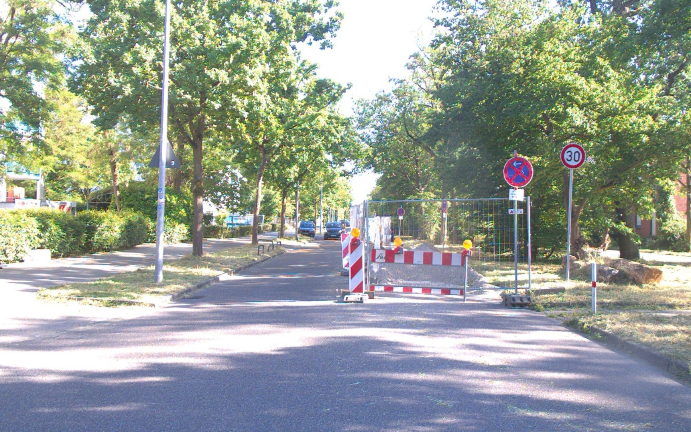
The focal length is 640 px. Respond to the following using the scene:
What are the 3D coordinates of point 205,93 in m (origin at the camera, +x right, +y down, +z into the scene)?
(-5.04, -4.22, 23.33)

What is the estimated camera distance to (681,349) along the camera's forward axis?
7425mm

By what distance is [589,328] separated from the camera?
9706 millimetres

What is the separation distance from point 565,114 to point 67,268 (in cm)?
1560

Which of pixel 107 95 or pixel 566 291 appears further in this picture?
pixel 107 95

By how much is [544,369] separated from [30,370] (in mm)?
5609

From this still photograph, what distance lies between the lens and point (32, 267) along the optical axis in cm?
1904

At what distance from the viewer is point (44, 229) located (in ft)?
69.6

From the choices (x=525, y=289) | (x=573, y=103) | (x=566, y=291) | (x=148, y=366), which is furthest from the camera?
(x=573, y=103)

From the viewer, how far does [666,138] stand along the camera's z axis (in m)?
19.3

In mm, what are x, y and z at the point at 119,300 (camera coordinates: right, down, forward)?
(-4414, 1579, 12666)

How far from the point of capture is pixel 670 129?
20349 mm

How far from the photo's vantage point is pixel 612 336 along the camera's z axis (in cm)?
896

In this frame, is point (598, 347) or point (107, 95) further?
point (107, 95)

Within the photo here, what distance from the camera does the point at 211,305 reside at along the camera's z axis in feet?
42.2

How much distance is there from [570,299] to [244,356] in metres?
7.42

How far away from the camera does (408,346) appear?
8117 mm

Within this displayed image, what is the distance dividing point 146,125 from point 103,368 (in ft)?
47.3

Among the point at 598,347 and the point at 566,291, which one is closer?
the point at 598,347

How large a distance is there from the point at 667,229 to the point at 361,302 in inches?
1313

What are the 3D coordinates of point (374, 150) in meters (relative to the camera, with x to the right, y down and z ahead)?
(2.56, -5.56, 57.46)

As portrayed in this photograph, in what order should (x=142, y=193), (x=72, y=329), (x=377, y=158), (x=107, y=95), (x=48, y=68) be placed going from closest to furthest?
(x=72, y=329) → (x=107, y=95) → (x=48, y=68) → (x=142, y=193) → (x=377, y=158)

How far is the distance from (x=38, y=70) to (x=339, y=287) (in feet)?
51.3
